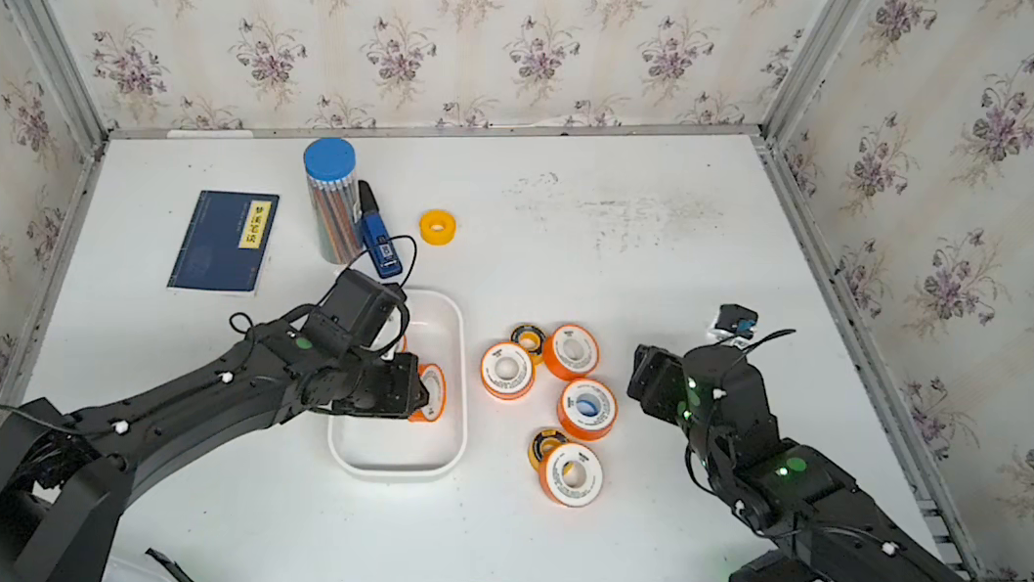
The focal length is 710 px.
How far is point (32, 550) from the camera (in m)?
0.42
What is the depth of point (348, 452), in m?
0.89
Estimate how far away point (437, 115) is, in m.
1.26
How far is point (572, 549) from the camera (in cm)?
81.9
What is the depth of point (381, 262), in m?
1.03
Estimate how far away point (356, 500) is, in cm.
84.6
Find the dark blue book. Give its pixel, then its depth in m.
(229, 233), 1.087 m
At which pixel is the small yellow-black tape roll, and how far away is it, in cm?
(542, 443), 87.4 cm
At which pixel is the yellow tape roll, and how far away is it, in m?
(438, 228), 1.103 m
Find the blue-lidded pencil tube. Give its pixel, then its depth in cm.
(331, 163), 93.5 cm
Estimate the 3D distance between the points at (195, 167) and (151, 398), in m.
0.73
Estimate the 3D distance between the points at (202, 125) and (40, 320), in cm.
41.2
